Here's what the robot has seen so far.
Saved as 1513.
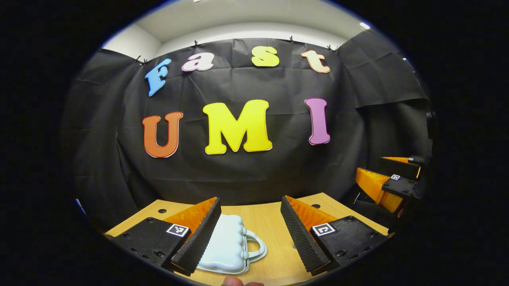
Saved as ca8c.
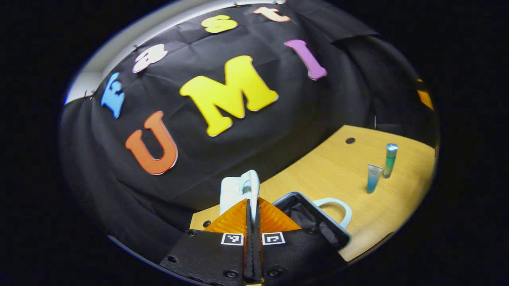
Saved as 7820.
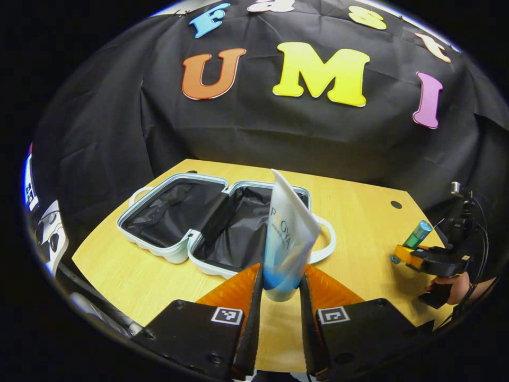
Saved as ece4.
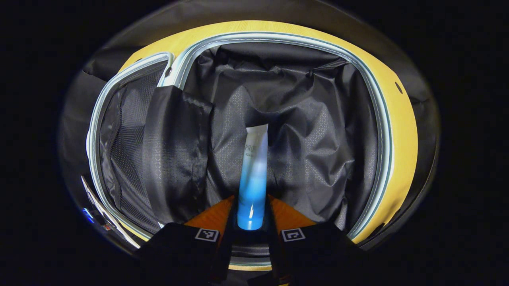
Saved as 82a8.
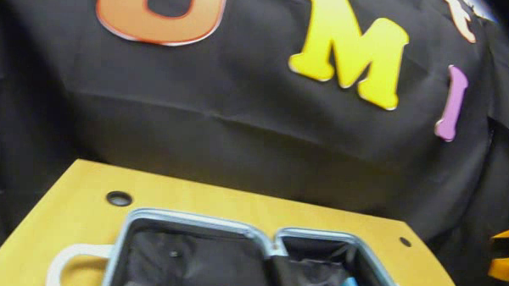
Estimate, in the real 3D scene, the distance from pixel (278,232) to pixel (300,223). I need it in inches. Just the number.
8.0
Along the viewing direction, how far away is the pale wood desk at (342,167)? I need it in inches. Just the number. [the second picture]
16.0
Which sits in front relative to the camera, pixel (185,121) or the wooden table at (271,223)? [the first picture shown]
wooden table at (271,223)
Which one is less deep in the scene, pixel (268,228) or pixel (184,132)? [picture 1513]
pixel (268,228)
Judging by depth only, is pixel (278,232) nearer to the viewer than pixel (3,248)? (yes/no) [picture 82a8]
No
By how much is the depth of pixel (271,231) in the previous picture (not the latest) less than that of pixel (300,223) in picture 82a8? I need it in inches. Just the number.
20.5
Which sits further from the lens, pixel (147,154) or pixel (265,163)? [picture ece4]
pixel (265,163)
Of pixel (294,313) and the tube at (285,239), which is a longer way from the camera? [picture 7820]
pixel (294,313)
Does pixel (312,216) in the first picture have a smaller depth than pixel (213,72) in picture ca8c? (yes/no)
Yes
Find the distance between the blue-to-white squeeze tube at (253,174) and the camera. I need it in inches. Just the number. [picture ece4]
4.5
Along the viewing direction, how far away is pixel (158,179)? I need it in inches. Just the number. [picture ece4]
2.9
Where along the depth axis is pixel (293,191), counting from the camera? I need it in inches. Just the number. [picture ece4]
5.2
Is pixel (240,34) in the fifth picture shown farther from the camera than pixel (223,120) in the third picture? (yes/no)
No
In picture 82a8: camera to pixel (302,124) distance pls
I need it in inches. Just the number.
24.5
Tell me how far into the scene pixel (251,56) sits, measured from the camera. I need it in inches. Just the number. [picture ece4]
4.7
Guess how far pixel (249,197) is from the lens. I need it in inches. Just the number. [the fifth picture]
24.5
